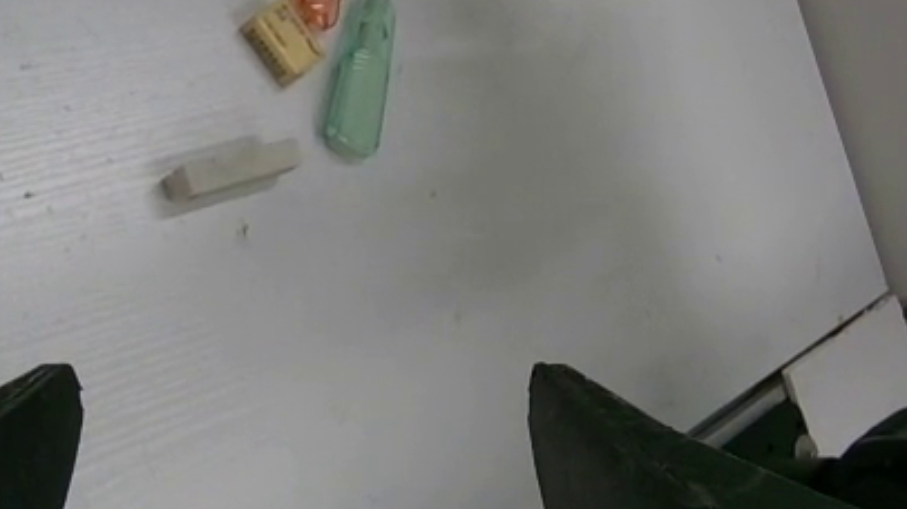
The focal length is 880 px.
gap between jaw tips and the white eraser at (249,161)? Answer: ~0.212 m.
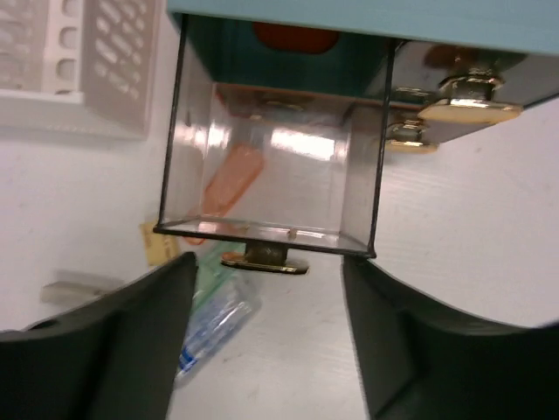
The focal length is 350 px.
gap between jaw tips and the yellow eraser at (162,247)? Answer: ~0.131 m.
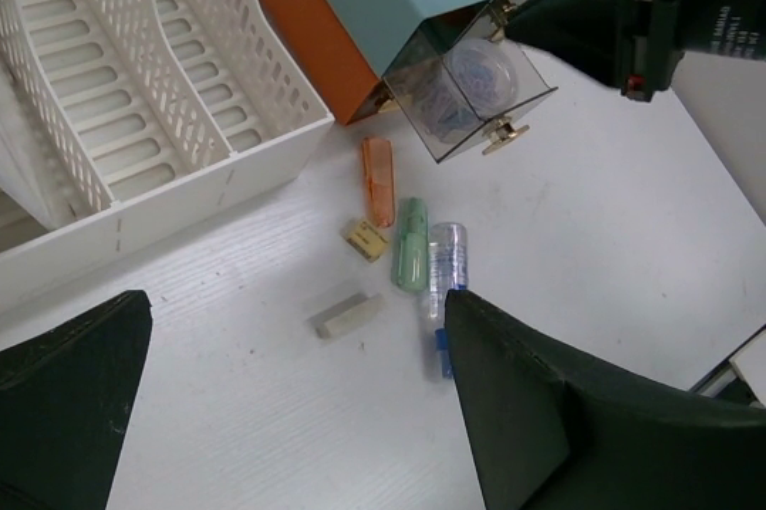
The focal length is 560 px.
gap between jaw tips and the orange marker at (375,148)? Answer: ~0.360 m.
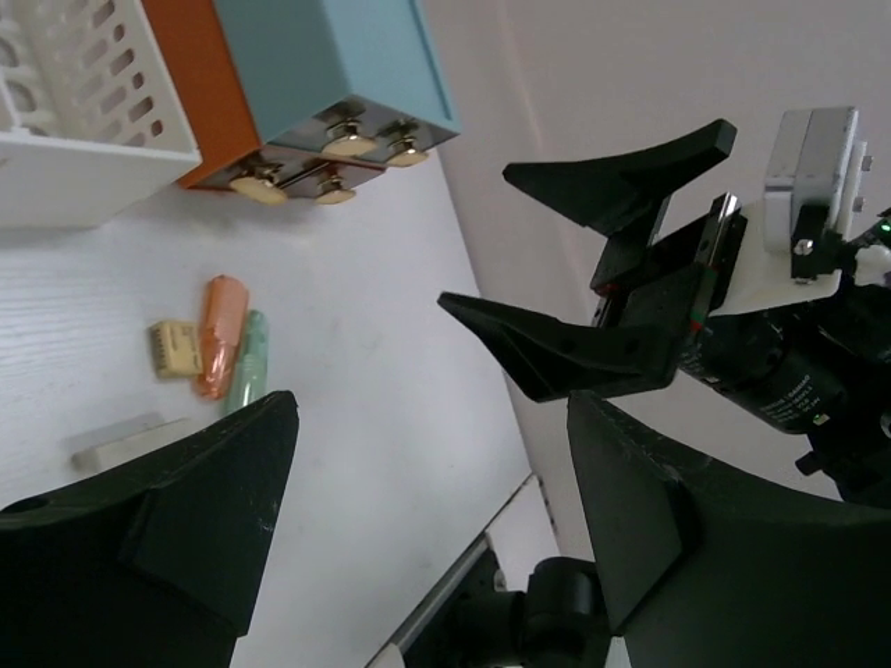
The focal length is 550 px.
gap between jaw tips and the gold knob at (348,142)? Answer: ~0.240 m.
